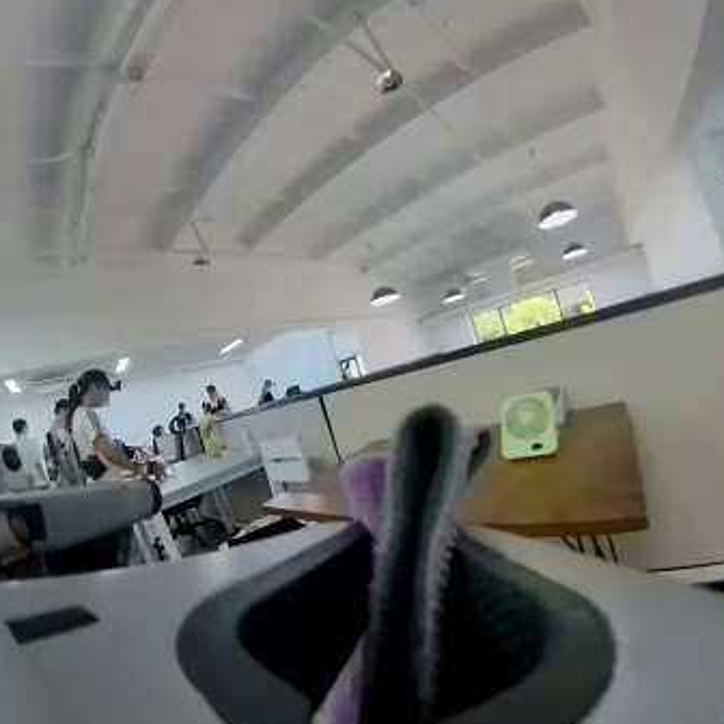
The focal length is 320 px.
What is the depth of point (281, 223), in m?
4.32
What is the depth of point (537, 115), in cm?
349.3
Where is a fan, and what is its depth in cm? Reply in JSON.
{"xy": [526, 425], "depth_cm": 74.9}
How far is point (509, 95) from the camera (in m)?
3.13
